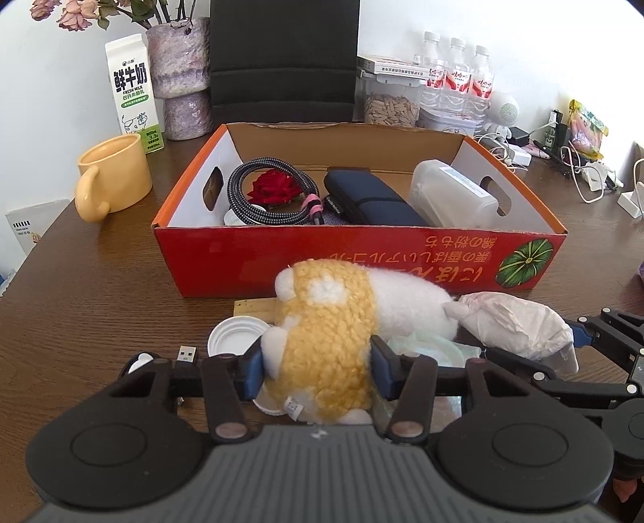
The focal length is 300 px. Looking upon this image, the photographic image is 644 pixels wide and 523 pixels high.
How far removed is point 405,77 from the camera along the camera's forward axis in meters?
0.412

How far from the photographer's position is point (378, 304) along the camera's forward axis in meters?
0.156

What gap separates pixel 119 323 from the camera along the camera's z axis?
0.660 ft

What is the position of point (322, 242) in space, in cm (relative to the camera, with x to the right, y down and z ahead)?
(0.1, -1.6, 18.5)

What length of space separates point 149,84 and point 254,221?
382 millimetres

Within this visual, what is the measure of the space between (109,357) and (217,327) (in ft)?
0.309

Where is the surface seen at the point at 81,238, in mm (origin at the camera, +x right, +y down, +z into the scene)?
(-291, -37, 280)

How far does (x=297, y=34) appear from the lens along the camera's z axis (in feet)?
1.251

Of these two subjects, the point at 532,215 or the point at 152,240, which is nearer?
the point at 532,215

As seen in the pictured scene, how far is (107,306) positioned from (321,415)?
0.209 metres

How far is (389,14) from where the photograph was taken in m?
0.427

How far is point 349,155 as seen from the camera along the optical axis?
374mm

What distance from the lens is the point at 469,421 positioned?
0.057 m

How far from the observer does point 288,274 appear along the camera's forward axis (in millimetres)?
168

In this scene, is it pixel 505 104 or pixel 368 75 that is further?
pixel 505 104

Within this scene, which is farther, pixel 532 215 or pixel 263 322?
pixel 532 215

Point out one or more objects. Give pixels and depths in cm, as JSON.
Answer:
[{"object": "plush toy", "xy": [334, 318], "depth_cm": 14.1}]

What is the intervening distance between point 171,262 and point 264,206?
0.436 ft
